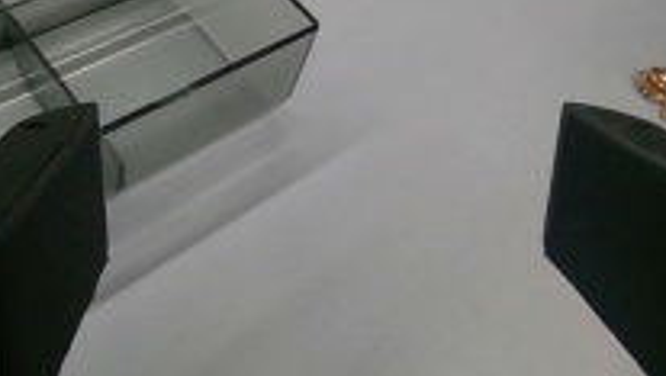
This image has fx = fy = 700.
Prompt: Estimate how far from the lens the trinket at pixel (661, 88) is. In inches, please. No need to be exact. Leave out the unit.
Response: 11

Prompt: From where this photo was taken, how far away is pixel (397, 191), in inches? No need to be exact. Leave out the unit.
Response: 9

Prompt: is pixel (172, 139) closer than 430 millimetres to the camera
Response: Yes

